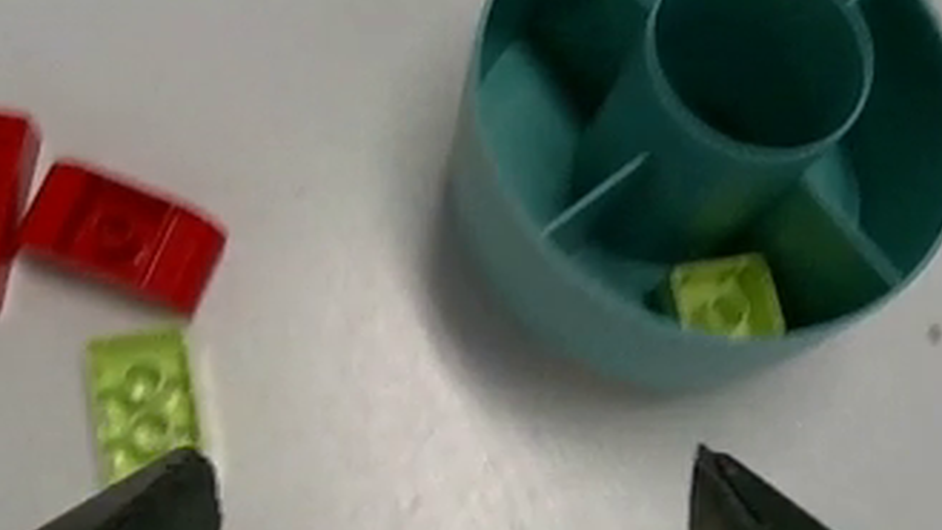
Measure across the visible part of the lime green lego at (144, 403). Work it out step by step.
Real size ~ 3.1 cm
Edges: (91, 412), (193, 396)
Apparent size = sqrt((193 - 91)**2 + (412 - 396)**2) = 103 px
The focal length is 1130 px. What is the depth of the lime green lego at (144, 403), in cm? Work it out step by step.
Distance from the camera = focal length * real size / apparent size = 1130 * 3.1 / 103 = 34.0 cm
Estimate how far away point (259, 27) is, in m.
0.41
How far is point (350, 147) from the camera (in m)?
0.40
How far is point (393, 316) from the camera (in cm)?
38.8
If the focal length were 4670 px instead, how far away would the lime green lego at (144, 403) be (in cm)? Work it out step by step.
Distance from the camera = focal length * real size / apparent size = 4670 * 3.1 / 103 = 140.6 cm
